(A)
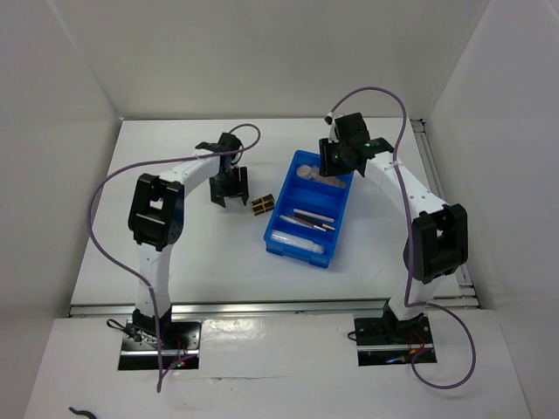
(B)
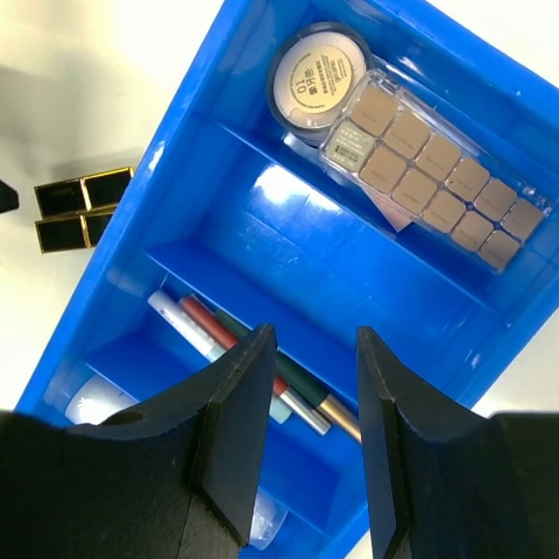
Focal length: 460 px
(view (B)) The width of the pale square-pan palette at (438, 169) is 4.9 centimetres.
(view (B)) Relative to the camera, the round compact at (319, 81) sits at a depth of 24.2 centimetres.
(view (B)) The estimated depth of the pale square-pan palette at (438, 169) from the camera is 23.8 centimetres.
